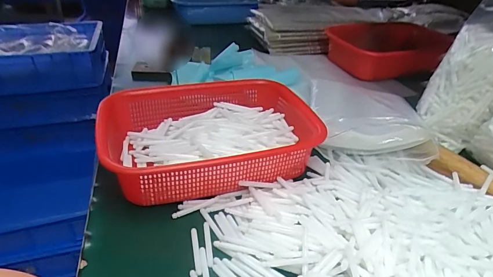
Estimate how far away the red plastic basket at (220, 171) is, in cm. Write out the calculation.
Opposite edges: (97, 155), (326, 127)
True size: about 32.8 cm
Size in the image = sqrt((326 - 97)^2 + (155 - 127)^2) = 231 px
Focal length: about 350 px
Depth = focal length * true size / size in the image = 350 * 32.8 / 231 = 49.7 cm
